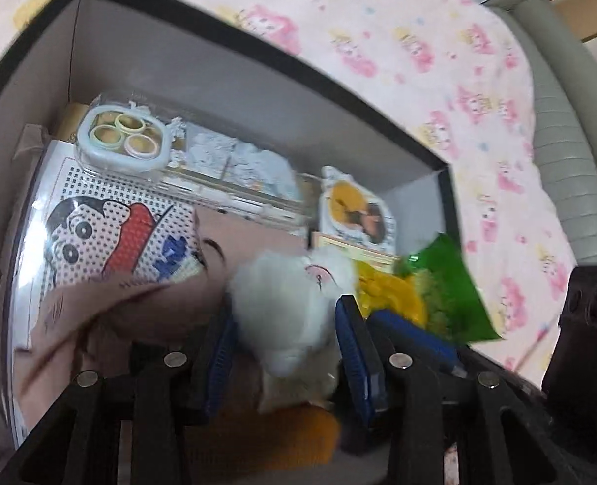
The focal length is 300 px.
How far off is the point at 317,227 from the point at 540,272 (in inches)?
17.55

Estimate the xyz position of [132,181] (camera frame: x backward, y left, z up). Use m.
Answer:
(-0.146, 0.091, 0.033)

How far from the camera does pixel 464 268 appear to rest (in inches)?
8.30

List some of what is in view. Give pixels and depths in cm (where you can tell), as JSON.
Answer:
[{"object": "clear phone case", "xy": [125, 136]}, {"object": "white fluffy toy", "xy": [288, 308]}, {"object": "cartoon peg board", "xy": [101, 229]}, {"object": "black box", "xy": [238, 34], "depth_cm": 12.9}]

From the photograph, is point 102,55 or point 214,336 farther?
point 102,55

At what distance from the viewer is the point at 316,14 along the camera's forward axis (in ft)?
1.126

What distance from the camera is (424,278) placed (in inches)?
9.28

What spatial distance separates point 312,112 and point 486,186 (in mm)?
406

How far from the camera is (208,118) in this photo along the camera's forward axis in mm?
190

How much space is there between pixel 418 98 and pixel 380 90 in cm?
10.1

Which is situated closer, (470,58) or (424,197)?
(424,197)

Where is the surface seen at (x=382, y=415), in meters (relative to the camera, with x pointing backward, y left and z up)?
(-0.070, -0.023, -0.047)

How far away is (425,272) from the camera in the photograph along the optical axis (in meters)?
0.238

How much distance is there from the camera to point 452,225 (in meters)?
0.241

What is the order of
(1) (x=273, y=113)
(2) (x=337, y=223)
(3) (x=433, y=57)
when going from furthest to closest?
(3) (x=433, y=57) → (2) (x=337, y=223) → (1) (x=273, y=113)

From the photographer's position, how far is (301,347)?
4.70 inches

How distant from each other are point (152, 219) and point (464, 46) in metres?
0.695

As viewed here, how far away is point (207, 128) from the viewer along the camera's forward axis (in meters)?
0.191
